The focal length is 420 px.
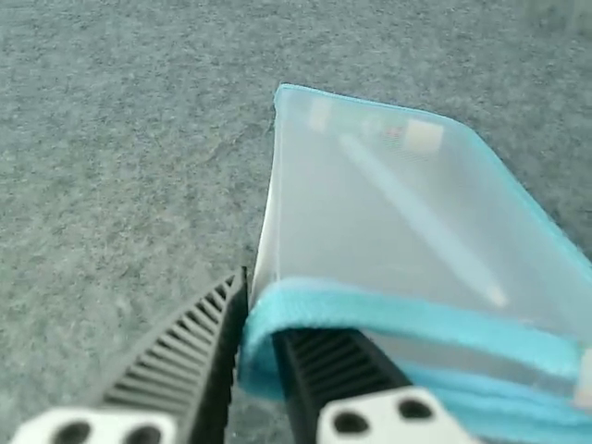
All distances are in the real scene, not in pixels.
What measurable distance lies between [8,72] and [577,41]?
1.428ft

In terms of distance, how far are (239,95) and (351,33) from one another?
11.2 centimetres

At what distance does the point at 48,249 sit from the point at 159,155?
3.25 inches

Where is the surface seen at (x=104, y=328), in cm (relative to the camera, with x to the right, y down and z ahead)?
(-9.3, 5.1, 20.3)

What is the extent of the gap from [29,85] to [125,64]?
0.219 ft

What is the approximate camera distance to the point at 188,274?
220mm

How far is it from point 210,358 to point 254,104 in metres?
0.23

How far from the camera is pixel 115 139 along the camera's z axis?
26.9 cm

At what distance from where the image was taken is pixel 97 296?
0.696 feet

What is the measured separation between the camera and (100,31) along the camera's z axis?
1.074ft

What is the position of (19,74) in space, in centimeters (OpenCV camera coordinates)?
(-19.7, -10.7, 29.9)

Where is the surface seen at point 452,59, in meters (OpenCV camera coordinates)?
(0.120, -0.125, 0.319)

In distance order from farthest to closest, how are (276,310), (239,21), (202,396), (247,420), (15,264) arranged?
1. (239,21)
2. (15,264)
3. (247,420)
4. (276,310)
5. (202,396)

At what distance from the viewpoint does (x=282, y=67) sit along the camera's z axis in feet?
1.01

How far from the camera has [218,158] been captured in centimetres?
26.2

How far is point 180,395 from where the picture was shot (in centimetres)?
8.0

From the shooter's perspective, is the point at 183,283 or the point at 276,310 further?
the point at 183,283

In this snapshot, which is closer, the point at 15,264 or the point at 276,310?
the point at 276,310

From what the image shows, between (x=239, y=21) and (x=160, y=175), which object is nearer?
(x=160, y=175)

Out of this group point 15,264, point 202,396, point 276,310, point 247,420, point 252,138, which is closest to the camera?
point 202,396

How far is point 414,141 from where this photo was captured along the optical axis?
0.25 metres

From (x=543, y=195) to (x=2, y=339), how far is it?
0.30 metres

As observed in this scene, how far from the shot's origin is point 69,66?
0.30 m
